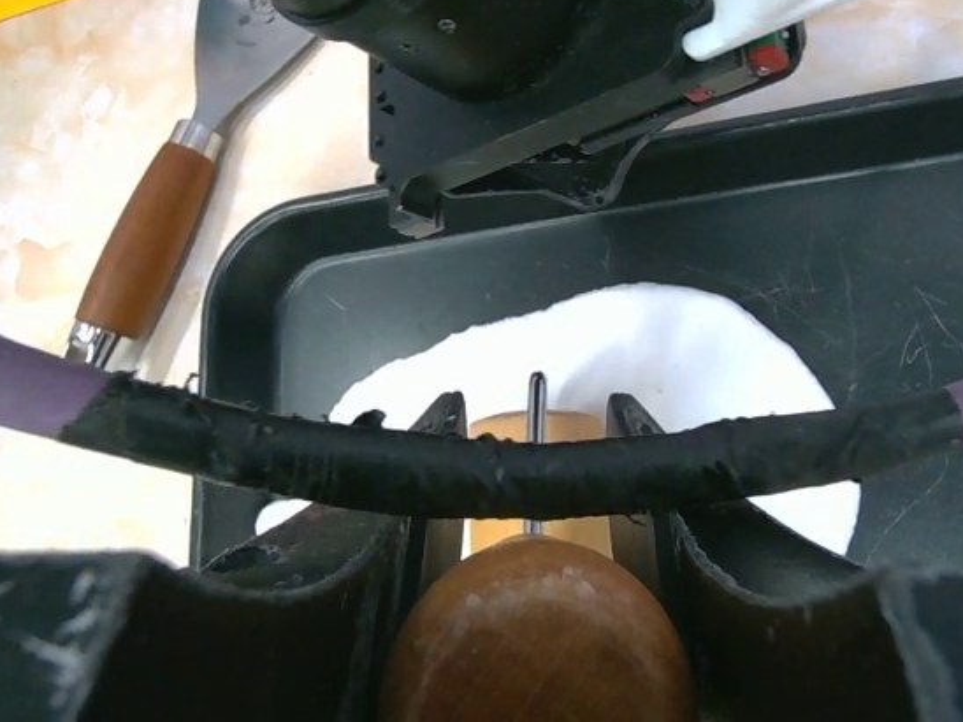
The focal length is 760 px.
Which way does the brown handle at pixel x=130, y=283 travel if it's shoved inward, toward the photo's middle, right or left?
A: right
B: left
A: right

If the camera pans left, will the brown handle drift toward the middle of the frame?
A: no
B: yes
B: yes

